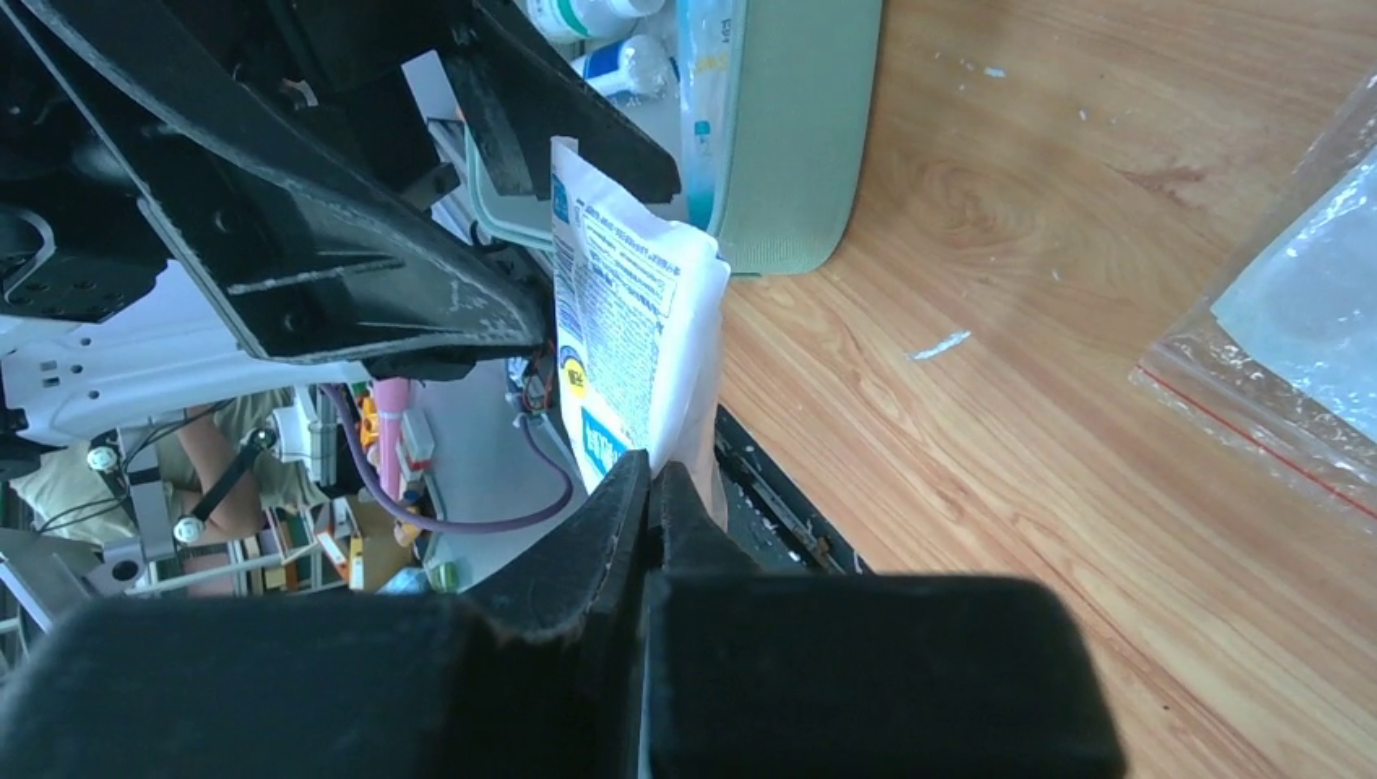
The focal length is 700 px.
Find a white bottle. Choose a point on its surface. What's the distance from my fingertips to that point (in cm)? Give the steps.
Where the fingertips would meet: at (653, 470), depth ~ 14.9 cm
White bottle: at (629, 68), depth ~ 37.8 cm
Forward = object depth - fingertip depth = 37.8 - 14.9 = 22.9 cm
Right of the fingertips ~ -2.3 cm
Down from the fingertips ~ -19.0 cm
Total distance = sqrt(forward**2 + right**2 + down**2) = sqrt(22.9**2 + (-2.3)**2 + (-19.0)**2) = 29.8 cm
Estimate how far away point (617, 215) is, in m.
0.14
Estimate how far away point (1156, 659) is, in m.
0.24
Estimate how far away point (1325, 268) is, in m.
0.18
